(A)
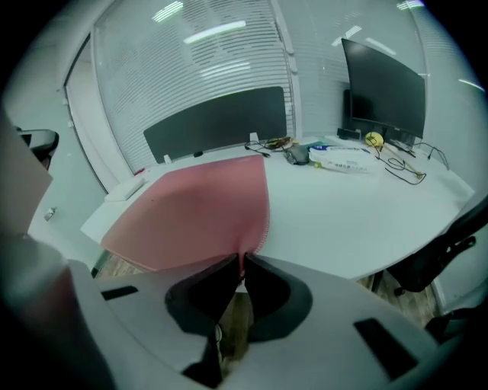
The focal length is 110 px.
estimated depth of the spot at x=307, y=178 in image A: 22.8 centimeters
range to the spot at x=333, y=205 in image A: 16.0 centimeters
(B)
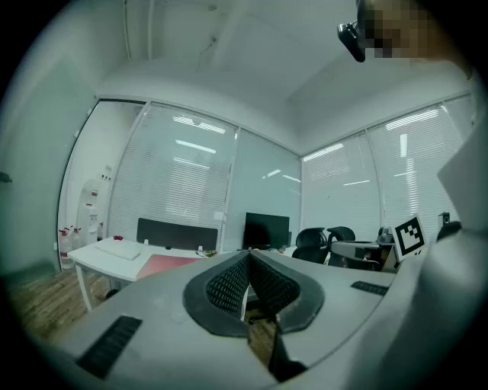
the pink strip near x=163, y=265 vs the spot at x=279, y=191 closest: The pink strip near x=163, y=265
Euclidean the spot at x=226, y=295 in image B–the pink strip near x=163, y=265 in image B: 86.2 centimeters
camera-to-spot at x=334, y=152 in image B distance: 140.5 centimeters
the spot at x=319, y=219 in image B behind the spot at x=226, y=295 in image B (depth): 141.3 centimeters
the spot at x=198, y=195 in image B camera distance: 114.5 centimeters
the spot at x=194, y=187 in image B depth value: 113.7 centimeters
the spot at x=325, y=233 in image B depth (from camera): 134.3 centimeters
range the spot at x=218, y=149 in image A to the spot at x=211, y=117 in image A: 15.8 centimeters
